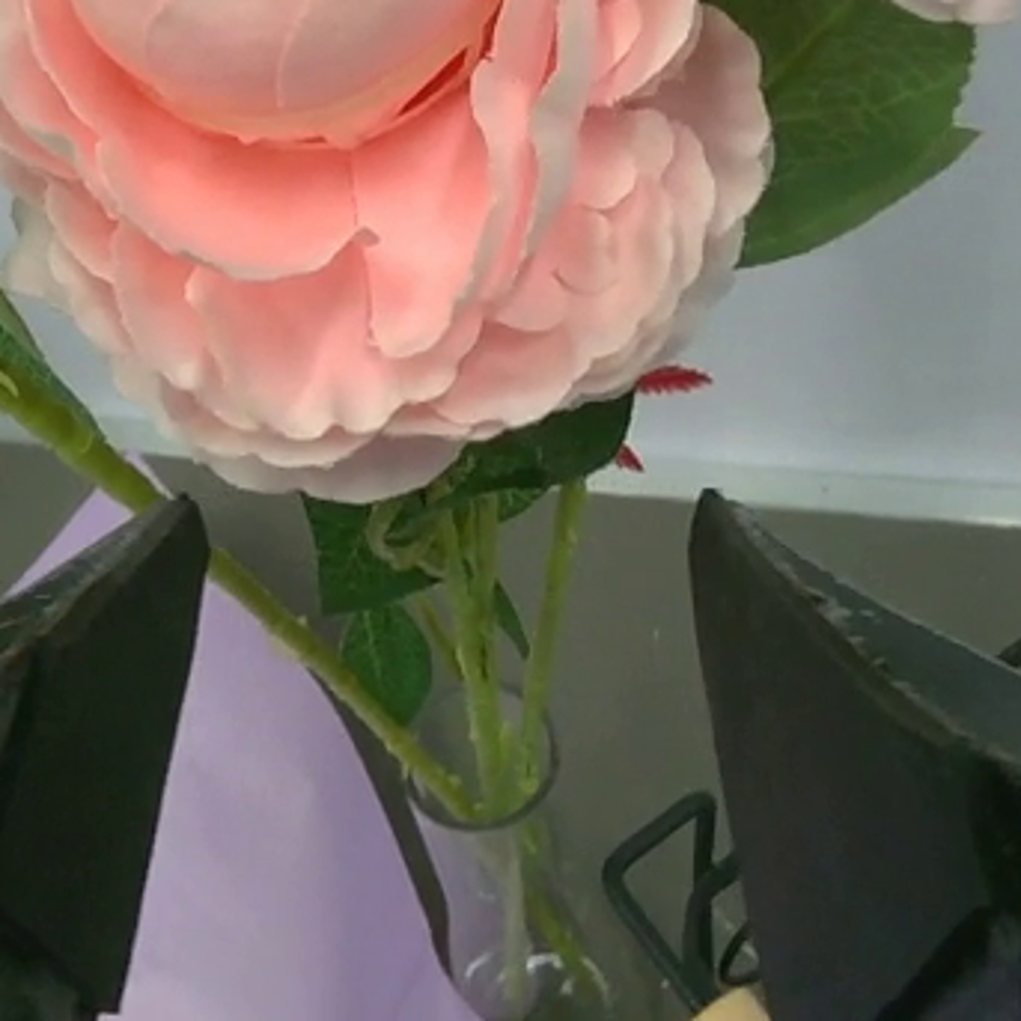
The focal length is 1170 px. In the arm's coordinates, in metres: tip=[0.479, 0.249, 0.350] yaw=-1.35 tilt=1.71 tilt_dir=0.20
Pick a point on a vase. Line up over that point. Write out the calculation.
Vase: at (540, 959)
Where the gripper would land: (446, 525)
Offset right in the picture: about -0.006 m (measured parallel to the ground, though from here the point appears right of the landing spot)
Offset up in the picture: about 0.033 m (measured parallel to the ground, though from here the point appears below the landing spot)
Picture right, in the arm's axes = (cos(yaw), sin(yaw)) = (cos(-1.35), sin(-1.35)) = (0.219, -0.976)
Picture up, in the arm's axes = (-sin(yaw), cos(yaw)) = (0.976, 0.219)
Move = offset right * picture right + offset up * picture up = -0.006 * (0.219, -0.976) + 0.033 * (0.976, 0.219) = (0.031, 0.013) m
New position = tip + move = (0.479, 0.249) + (0.031, 0.013) = (0.510, 0.262) m
Length of the move = sqrt(0.031^2 + 0.013^2) = 0.034 m
Already lined up (within 0.02 m)? 0.034 >= 0.02, so no
